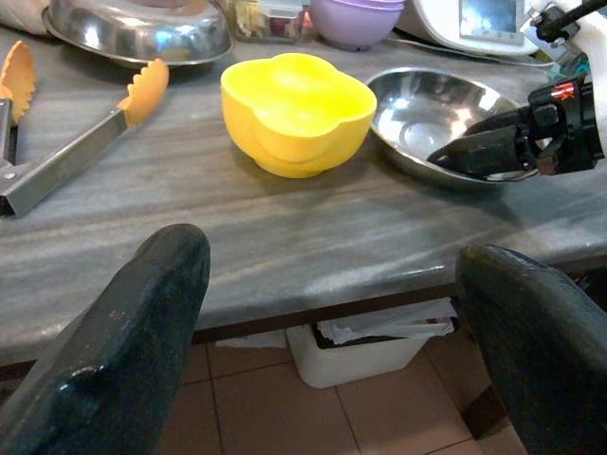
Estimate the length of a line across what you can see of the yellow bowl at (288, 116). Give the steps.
Actual span ≈ 10.8 cm
Endpoints: (227, 129), (376, 99)
Span in the image = √((376 − 227)² + (129 − 99)²) = 152 px
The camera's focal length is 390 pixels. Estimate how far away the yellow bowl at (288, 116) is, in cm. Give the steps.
Depth = focal length × actual span ÷ span in the image = 390 × 10.8 ÷ 152 = 27.7 cm
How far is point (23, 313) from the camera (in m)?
0.170
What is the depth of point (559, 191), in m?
0.313
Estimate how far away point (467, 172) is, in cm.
28.0
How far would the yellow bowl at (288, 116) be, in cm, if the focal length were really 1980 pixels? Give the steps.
Depth = focal length × actual span ÷ span in the image = 1980 × 10.8 ÷ 152 = 140.7 cm
